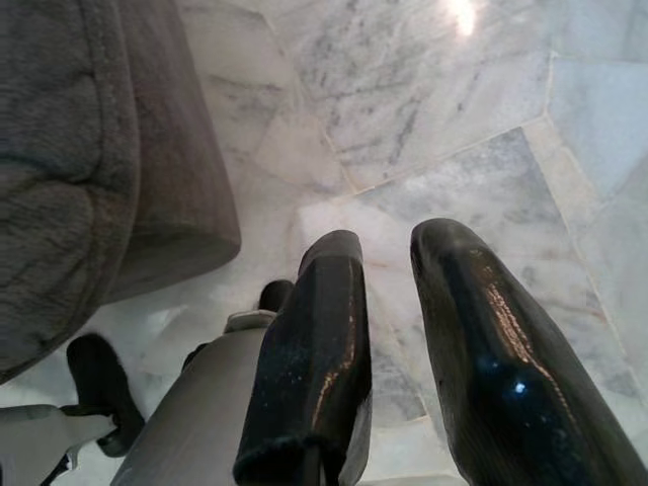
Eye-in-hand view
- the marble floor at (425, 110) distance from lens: 644 millimeters
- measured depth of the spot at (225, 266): 625 millimeters
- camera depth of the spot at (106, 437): 592 millimeters
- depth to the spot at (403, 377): 632 millimeters
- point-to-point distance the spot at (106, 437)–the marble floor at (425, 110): 695 millimeters
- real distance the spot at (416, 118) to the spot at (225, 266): 381 millimeters
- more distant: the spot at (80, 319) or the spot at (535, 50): the spot at (535, 50)
